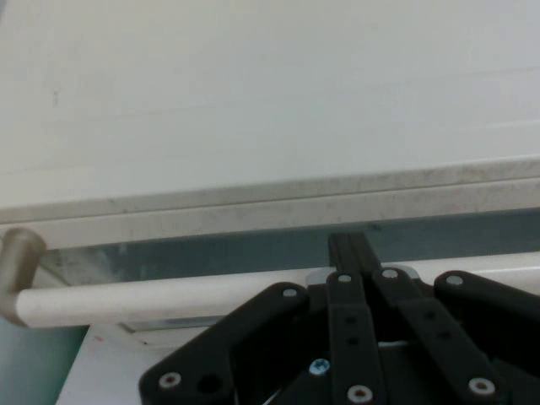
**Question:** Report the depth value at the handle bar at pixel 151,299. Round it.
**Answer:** 23 cm

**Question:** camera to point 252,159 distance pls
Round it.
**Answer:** 23 cm

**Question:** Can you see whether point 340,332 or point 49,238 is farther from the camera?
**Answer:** Point 49,238

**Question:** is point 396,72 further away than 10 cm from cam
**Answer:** Yes

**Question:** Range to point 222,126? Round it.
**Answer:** 24 cm

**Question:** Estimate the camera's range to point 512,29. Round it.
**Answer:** 25 cm

